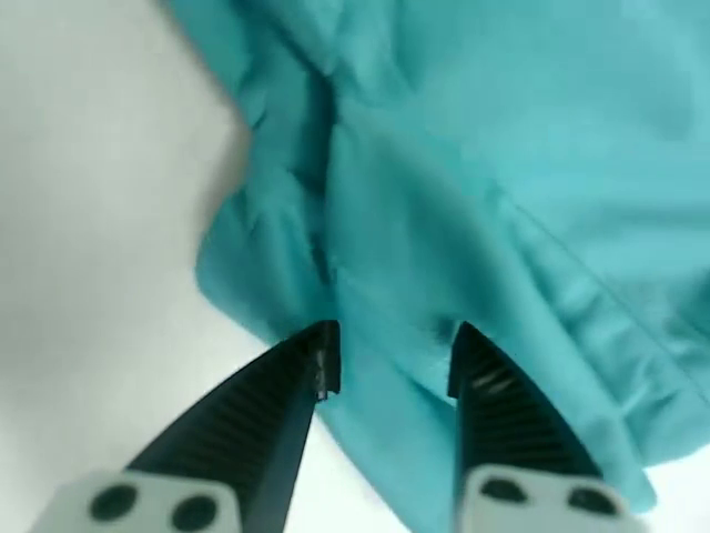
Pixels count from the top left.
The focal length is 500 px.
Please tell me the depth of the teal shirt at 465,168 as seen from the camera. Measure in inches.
Its depth is about 5.1 in.

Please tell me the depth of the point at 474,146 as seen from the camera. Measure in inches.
Its depth is about 5.1 in.

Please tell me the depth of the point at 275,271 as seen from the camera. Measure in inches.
Its depth is about 5.2 in.

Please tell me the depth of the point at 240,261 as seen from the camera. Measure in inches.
Its depth is about 5.3 in.

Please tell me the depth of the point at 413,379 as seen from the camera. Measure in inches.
Its depth is about 5.6 in.

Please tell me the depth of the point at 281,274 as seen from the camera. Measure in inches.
Its depth is about 5.3 in.

